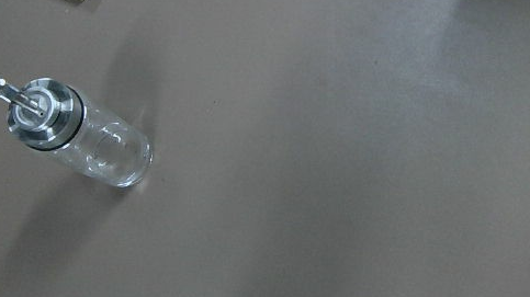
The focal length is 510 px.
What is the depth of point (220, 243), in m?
0.493
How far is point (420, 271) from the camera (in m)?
0.469
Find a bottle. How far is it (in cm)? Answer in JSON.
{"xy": [53, 117], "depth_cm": 36.2}
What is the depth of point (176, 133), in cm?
52.8
